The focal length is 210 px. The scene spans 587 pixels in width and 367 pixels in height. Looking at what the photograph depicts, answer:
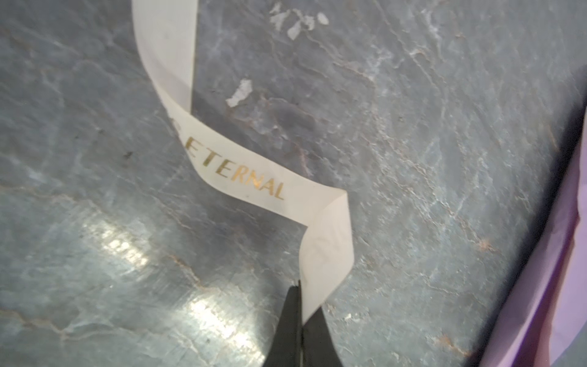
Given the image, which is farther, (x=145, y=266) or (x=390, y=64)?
(x=390, y=64)

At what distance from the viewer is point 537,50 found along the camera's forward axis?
0.745 ft

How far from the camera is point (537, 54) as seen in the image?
22.9 centimetres

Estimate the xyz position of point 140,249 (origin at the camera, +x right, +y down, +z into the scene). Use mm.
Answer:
(-76, 31, 100)

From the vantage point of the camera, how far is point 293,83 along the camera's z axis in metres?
0.12

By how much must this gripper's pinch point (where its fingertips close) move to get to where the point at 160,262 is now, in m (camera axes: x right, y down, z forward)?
(-0.068, -0.012, 0.009)

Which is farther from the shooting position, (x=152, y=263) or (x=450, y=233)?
(x=450, y=233)

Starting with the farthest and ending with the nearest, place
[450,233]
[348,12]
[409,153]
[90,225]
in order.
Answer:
[450,233], [409,153], [348,12], [90,225]

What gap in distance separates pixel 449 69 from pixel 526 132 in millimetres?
145

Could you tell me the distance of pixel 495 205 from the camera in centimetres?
21.9

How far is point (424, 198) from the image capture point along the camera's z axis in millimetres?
175

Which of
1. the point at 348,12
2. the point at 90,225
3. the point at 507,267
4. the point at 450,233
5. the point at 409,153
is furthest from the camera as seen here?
the point at 507,267

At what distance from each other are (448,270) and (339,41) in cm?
21.1

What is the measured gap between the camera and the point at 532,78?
0.749 feet

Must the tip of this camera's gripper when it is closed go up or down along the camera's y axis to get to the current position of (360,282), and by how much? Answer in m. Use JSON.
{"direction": "down", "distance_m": 0.021}

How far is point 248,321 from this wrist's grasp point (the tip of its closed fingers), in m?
0.05

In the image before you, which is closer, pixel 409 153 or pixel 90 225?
pixel 90 225

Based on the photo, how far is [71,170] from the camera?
0.09 metres

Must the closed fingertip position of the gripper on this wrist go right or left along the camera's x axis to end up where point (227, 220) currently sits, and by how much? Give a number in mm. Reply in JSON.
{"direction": "left", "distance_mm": 38}

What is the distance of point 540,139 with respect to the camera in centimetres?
24.6

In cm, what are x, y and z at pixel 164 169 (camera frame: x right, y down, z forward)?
(-6.5, -0.5, 10.1)

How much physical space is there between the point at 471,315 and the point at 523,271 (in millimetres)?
91

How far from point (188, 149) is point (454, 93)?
0.21 meters

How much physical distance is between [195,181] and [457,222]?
22.5cm

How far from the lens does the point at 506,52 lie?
20.5 cm

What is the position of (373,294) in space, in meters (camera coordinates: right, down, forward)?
(0.059, 0.083, 0.161)

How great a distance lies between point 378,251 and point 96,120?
18.2 cm
